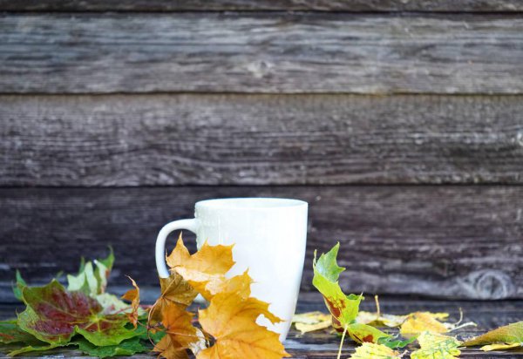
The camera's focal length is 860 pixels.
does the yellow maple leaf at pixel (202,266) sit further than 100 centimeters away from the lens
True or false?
False.
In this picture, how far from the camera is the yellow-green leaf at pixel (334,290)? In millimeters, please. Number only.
648
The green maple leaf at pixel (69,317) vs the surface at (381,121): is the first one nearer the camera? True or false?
True.
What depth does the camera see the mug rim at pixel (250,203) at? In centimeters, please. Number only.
72.9
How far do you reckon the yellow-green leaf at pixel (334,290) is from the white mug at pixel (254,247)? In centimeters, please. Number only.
7.0
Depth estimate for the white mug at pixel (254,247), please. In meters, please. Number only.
0.664
